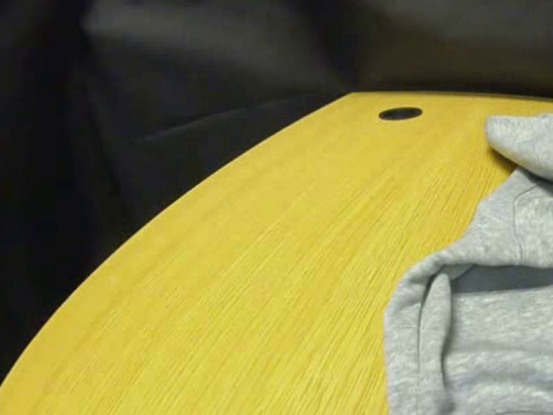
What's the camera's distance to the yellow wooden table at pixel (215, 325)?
The camera's distance to the yellow wooden table at pixel (215, 325) comes out to 23.3 centimetres.
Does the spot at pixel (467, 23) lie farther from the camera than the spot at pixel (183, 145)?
nope
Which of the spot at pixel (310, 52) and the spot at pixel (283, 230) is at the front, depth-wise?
Of the two, the spot at pixel (310, 52) and the spot at pixel (283, 230), the one nearest the camera is the spot at pixel (283, 230).
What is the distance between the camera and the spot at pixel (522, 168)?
From where the picture was taken, the spot at pixel (522, 168) is about 27.9 centimetres away.
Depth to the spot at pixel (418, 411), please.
The distance from the camera to the spot at pixel (418, 411) is 13.3 centimetres.
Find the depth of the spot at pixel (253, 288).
The spot at pixel (253, 288) is at a depth of 25.2 centimetres.
